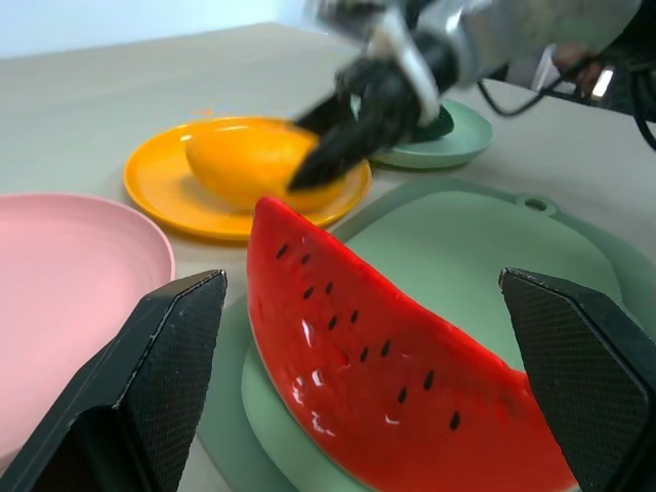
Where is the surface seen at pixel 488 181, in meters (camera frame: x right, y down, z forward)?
(0.149, -0.062, 0.375)

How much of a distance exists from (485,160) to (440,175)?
6.9 cm

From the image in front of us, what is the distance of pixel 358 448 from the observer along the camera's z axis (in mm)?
156

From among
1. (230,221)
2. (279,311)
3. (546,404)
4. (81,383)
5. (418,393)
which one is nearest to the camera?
(81,383)

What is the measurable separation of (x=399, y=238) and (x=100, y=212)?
0.20 meters

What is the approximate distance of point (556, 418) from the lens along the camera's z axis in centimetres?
7.8

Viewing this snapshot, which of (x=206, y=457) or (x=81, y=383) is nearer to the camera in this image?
(x=81, y=383)

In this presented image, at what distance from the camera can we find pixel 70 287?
0.23 meters

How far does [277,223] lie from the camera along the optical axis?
173 mm

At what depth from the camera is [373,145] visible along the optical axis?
0.886 ft

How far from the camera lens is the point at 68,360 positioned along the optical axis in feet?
0.63

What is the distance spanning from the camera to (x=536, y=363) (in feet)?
0.28

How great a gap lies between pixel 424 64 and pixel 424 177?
0.13 m

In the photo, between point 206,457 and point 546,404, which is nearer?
point 546,404

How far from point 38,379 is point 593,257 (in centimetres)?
34.7

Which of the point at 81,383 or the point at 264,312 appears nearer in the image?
the point at 81,383

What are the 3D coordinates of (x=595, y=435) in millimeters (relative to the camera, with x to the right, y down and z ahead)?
(45, 31, 67)

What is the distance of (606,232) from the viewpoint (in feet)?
1.05

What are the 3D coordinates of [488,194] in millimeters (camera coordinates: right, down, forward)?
(141, -47, 353)

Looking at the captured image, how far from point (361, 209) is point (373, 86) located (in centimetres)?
9.3

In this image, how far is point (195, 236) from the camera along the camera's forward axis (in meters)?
0.28

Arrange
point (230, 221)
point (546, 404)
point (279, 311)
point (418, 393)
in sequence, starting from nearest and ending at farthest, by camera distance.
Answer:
point (546, 404)
point (418, 393)
point (279, 311)
point (230, 221)

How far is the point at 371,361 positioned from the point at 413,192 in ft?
0.74
